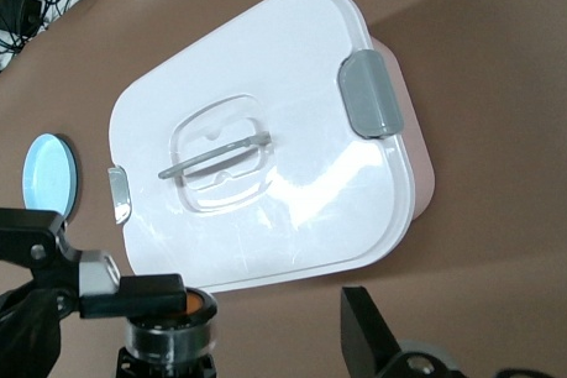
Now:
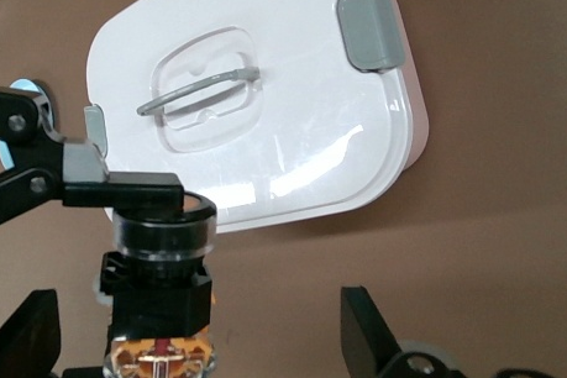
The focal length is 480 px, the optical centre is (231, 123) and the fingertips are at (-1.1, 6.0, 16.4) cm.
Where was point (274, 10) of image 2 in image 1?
[281, 80]
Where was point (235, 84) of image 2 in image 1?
[248, 149]
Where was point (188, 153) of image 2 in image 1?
[208, 213]
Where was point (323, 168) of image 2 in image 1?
[333, 229]
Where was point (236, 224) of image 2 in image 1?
[256, 280]
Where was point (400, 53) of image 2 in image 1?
[399, 120]
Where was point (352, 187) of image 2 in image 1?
[362, 246]
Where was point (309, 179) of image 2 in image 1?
[321, 239]
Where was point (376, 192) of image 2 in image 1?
[385, 249]
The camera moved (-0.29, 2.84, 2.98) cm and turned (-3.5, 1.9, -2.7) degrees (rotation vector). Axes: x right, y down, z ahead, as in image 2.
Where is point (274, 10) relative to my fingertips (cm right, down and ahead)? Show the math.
Same point in image 1: (281, 80)
Lens distortion: small
With the camera's turn undone = (281, 80) rotated by (3.5, -1.9, 2.7) degrees = (268, 52)
Parallax in y = 52 − 10 = 42 px
Pixels from centre = 52 − 123 = -71 px
Depth = (focal length × move down − pixels from centre × move ahead) ÷ parallax = (480 × 2.84 − (-71) × 2.98) ÷ 42 = (1363.2 − (-211.58)) ÷ 42 = 1574.78 ÷ 42 = 37.5 cm
Right of the camera = (x − centre x) × depth ÷ focal length = (274 − 231) × 37.5 ÷ 480 = 3.4 cm
Down from the camera = (y − centre y) × depth ÷ focal length = (10 − 123) × 37.5 ÷ 480 = -8.8 cm
Offset = (right, down, depth) − fingertips = (3.4, -8.8, 37.5) − (-1.1, 6.0, 16.4) = (4.5, -14.8, 21.1) cm
Would the fingertips close on that exact spot? no
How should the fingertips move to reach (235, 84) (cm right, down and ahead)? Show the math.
Same point in image 1: (248, 149)
Lens distortion: small
With the camera's turn undone = (248, 149) rotated by (3.5, -1.9, 2.7) degrees = (232, 120)
Parallax in y = 120 − 84 = 36 px
Pixels from centre = 120 − 123 = -3 px
Depth = (focal length × move down − pixels from centre × move ahead) ÷ parallax = (480 × 2.84 − (-3) × 2.98) ÷ 36 = (1363.2 − (-8.94)) ÷ 36 = 1372.14 ÷ 36 = 38.1 cm
Right of the camera = (x − centre x) × depth ÷ focal length = (235 − 231) × 38.1 ÷ 480 = 0.3 cm
Down from the camera = (y − centre y) × depth ÷ focal length = (84 − 123) × 38.1 ÷ 480 = -3.1 cm
Offset = (right, down, depth) − fingertips = (0.3, -3.1, 38.1) − (-1.1, 6.0, 16.4) = (1.4, -9.1, 21.7) cm
Would the fingertips close on that exact spot? no
